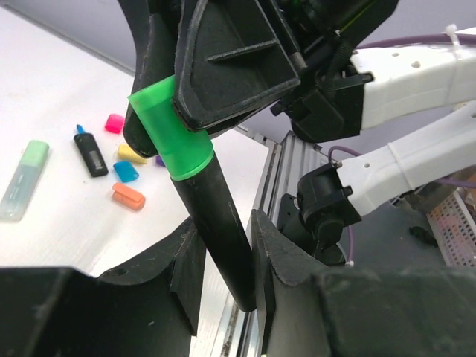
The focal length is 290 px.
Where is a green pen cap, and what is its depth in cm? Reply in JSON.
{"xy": [169, 140], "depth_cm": 10.2}
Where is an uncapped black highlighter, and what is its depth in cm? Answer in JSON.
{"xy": [91, 152], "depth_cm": 41.3}
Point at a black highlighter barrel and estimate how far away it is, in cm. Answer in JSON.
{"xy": [216, 224], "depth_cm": 11.8}
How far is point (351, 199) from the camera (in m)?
0.350
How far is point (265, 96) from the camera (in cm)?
13.5
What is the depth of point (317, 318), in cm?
3.1
